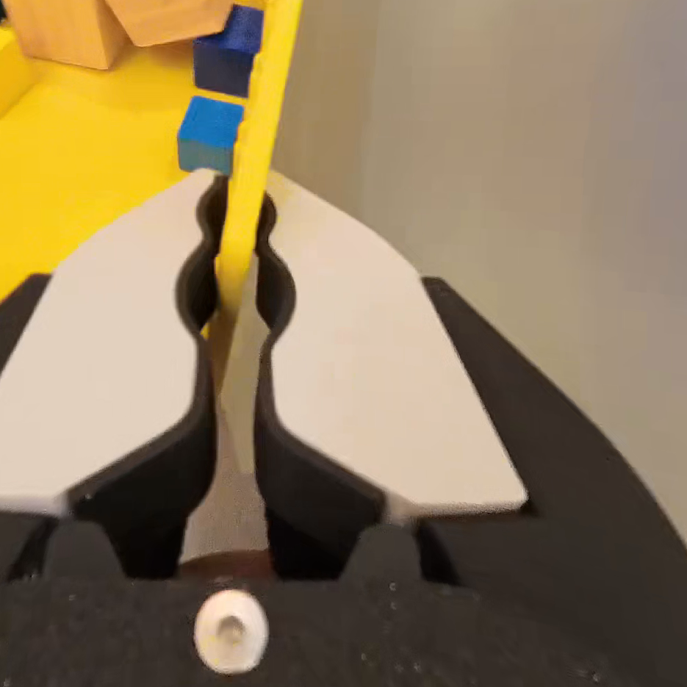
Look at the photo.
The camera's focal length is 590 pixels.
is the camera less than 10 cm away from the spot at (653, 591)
yes
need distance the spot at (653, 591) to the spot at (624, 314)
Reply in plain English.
16.9 cm
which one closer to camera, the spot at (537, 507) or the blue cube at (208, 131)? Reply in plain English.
It's the spot at (537, 507).
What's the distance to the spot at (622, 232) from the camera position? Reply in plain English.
23.2 cm from the camera.
